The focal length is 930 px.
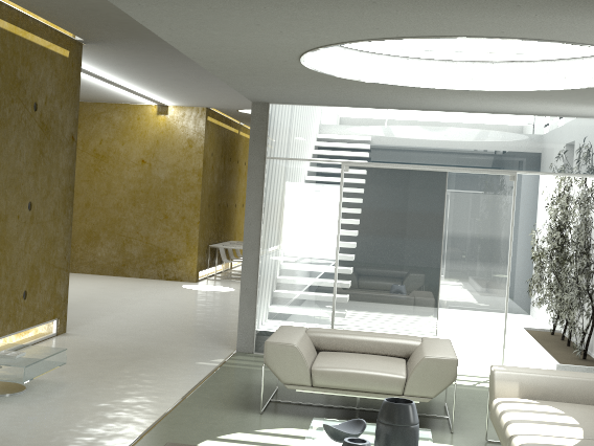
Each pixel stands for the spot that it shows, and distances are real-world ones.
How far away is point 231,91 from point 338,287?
5.54 meters

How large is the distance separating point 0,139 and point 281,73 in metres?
2.77

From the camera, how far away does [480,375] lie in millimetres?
9673

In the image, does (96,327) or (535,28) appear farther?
(96,327)

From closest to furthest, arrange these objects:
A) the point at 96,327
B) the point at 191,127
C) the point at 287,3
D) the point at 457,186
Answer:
1. the point at 287,3
2. the point at 457,186
3. the point at 96,327
4. the point at 191,127

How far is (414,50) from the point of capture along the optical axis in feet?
25.4

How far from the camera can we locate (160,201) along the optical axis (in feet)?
57.1

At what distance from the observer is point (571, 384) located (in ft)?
21.5

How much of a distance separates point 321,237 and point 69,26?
11.2ft

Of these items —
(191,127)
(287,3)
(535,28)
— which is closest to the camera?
(287,3)

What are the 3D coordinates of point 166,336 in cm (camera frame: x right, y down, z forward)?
(-152, 132, 1072)

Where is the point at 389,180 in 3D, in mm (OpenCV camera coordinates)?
(964, -444, 9787)

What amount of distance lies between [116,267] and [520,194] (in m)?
7.49

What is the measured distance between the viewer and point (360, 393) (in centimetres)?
714

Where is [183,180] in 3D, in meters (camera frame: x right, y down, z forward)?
(-2.14, -0.80, 17.33)

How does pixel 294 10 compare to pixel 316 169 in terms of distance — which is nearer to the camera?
pixel 294 10

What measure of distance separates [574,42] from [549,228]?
708 cm

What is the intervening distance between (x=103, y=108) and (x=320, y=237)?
29.0 feet

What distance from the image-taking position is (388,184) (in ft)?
32.1

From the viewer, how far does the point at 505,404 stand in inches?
246

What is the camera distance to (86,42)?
33.8 ft

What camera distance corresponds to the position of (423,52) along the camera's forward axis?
7.83 m
